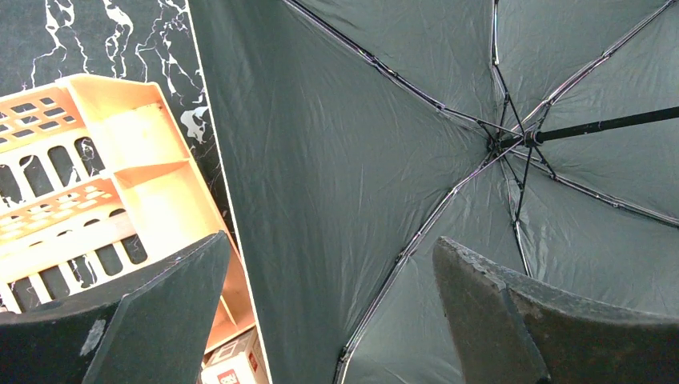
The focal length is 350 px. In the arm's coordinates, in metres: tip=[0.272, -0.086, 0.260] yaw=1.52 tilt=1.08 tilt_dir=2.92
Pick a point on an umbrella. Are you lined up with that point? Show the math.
Umbrella: at (390, 103)
Spot straight below the gripper: (262, 247)
Error right in the picture ~ 0.157 m
Error up in the picture ~ 0.186 m
Picture right, in the arm's axes = (cos(yaw), sin(yaw)) = (cos(1.52), sin(1.52)) = (0.051, 0.999)
Picture up, in the arm's axes = (-sin(yaw), cos(yaw)) = (-0.999, 0.051)
Move = error right * picture right + error up * picture up = 0.157 * (0.051, 0.999) + 0.186 * (-0.999, 0.051) = (-0.178, 0.166) m
New position = tip + move = (0.272, -0.086) + (-0.178, 0.166) = (0.094, 0.080) m
Distance to move = sqrt((-0.178)**2 + 0.166**2) = 0.243 m
Lined up (within 0.02 m)? 0.243 >= 0.02, so no
